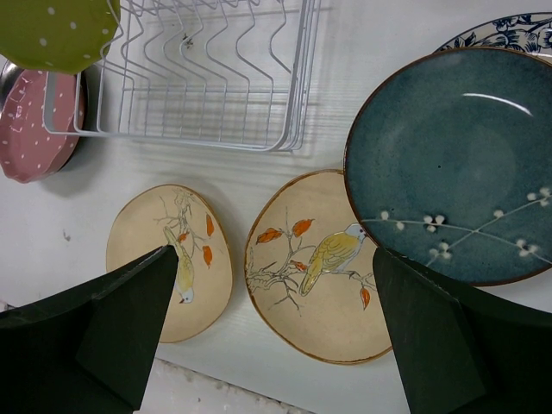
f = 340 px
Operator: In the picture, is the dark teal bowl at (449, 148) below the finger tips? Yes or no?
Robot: No.
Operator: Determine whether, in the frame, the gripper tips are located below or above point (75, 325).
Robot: Above.
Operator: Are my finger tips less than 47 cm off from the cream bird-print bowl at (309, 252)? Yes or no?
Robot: Yes.
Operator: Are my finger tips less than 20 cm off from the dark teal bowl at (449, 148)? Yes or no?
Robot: No.
